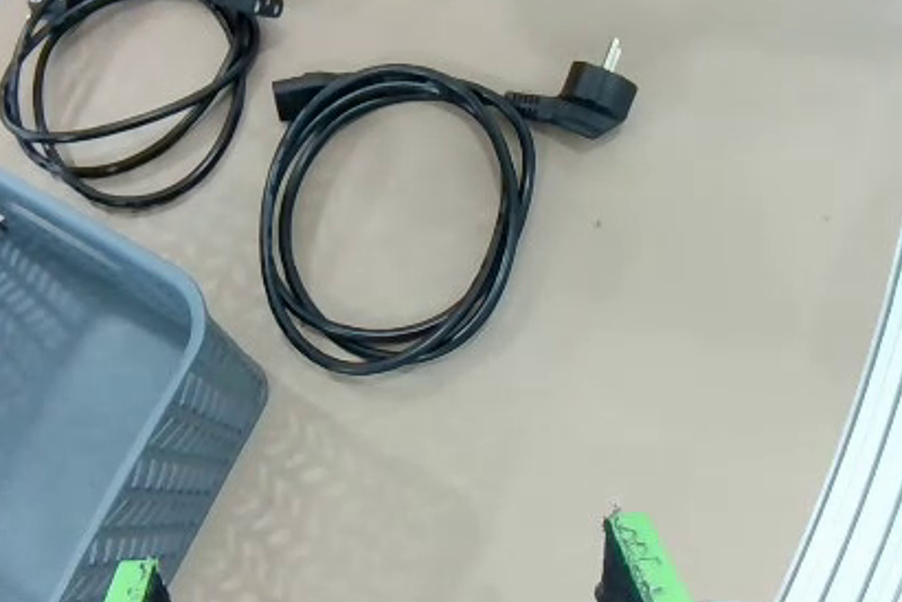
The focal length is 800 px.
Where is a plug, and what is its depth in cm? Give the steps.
Position in the image: (593, 102)
Opposite edges: (567, 76), (598, 137)
Apparent size = √((598 − 567)² + (137 − 76)²) = 68 px
Physical size ≈ 3.5 cm
Depth = focal length × physical size ÷ apparent size = 800 × 3.5 ÷ 68 = 41.2 cm
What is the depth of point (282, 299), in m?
0.40
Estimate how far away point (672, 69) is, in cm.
41.3
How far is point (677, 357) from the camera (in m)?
0.38
